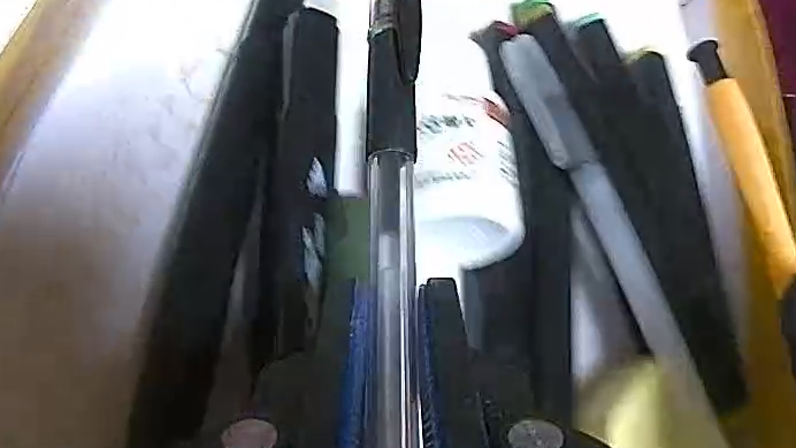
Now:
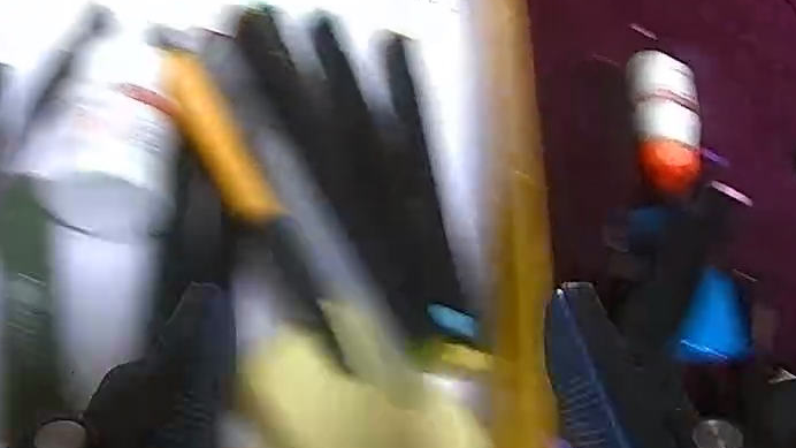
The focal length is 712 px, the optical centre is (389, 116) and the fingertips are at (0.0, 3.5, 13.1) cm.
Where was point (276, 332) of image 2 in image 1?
[612, 382]
